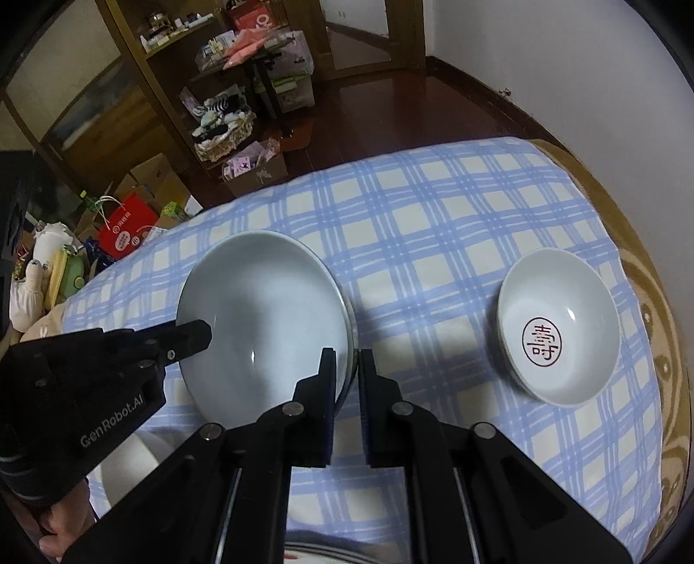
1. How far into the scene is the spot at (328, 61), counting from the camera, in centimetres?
126.9 cm
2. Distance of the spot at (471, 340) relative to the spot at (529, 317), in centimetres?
5.7 cm
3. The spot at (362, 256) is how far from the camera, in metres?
0.240 m
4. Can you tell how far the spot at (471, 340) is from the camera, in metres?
0.190 m
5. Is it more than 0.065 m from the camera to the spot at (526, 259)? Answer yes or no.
yes
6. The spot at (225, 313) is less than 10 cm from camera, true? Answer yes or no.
no
